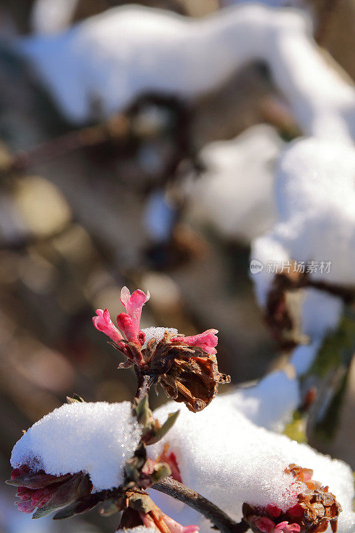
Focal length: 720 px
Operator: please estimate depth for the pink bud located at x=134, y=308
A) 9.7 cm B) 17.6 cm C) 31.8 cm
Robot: B
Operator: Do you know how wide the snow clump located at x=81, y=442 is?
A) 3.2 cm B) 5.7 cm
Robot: A
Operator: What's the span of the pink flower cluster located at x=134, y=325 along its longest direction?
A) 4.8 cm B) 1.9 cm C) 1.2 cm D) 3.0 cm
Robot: D
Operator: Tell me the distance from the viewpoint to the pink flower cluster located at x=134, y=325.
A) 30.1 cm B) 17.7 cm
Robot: B
